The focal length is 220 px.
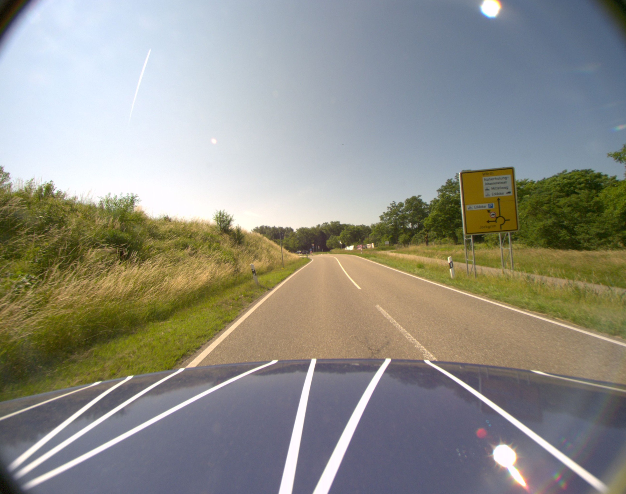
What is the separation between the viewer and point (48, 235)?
6524mm

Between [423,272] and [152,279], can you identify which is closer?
[152,279]

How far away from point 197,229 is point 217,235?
4.10 meters

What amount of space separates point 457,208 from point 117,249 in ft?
184

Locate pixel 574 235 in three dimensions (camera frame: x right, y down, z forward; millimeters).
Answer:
(24064, -1322, 20314)

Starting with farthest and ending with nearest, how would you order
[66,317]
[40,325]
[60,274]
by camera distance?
1. [60,274]
2. [66,317]
3. [40,325]

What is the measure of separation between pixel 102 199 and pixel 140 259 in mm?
5992

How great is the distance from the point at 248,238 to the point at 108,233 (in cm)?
1633

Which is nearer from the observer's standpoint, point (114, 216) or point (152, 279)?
point (152, 279)

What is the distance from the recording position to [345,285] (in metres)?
9.37

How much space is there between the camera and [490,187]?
386 inches

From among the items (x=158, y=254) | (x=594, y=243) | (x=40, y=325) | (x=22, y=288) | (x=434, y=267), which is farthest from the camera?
(x=594, y=243)

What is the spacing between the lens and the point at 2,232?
5.98 m

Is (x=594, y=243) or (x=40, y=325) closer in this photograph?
(x=40, y=325)

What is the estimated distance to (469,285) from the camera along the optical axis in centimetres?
838

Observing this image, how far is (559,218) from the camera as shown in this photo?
68.2ft

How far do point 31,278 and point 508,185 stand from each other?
53.0 feet

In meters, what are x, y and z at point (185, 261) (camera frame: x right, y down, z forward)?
(-5.90, 0.56, 10.07)

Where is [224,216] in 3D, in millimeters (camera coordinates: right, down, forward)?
(-8250, -3095, 20315)

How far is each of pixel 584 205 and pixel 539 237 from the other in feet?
13.1

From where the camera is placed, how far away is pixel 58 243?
5.69 meters

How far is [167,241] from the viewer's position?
12.3 metres

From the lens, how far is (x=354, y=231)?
76.7 meters
